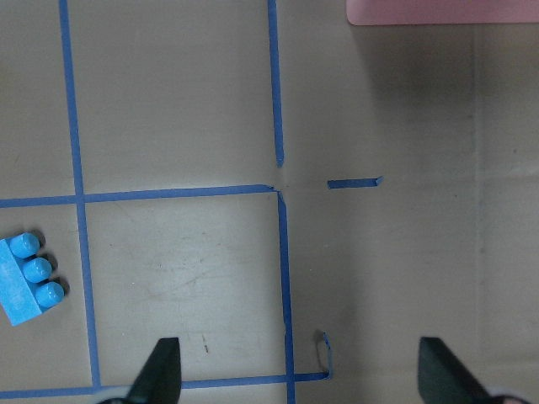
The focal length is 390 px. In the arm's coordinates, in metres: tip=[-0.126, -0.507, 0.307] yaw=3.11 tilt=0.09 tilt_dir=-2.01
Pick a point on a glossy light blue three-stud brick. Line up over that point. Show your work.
Glossy light blue three-stud brick: pixel (27, 295)
Where the gripper would land: (275, 242)
Error right in the picture ≈ -0.286 m
Error up in the picture ≈ -0.050 m
Picture right, in the arm's axes = (cos(yaw), sin(yaw)) = (cos(3.11), sin(3.11)) = (-1.000, 0.032)
Picture up, in the arm's axes = (-sin(yaw), cos(yaw)) = (-0.032, -1.000)
Move = error right × picture right + error up × picture up = -0.286 × (-1.000, 0.032) + (-0.050) × (-0.032, -1.000) = (0.288, 0.041) m
Target = tip + move = (-0.126, -0.507) + (0.288, 0.041) = (0.162, -0.466) m
Distance to move = √(0.288² + 0.041²) = 0.291 m
Lined up already (within 0.02 m)? 0.291 ≥ 0.02, so no
